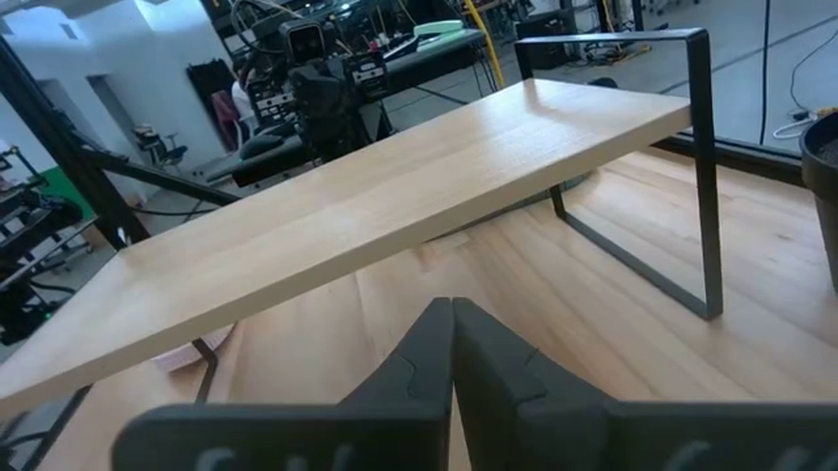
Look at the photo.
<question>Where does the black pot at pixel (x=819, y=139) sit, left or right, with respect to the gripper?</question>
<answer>right</answer>
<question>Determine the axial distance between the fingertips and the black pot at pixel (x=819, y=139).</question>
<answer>around 6.1 in</answer>
